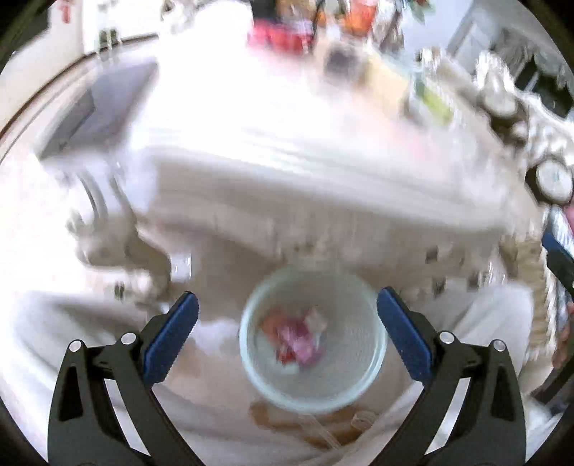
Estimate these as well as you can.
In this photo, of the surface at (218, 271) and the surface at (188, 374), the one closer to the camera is the surface at (188, 374).
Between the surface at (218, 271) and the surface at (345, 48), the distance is 567 mm.
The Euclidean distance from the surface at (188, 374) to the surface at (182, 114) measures 553 mm.
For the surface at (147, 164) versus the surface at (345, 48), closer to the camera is the surface at (147, 164).
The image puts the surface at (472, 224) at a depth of 173 mm.
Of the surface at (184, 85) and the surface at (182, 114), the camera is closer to the surface at (182, 114).
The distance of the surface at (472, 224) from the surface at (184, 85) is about 318 mm.
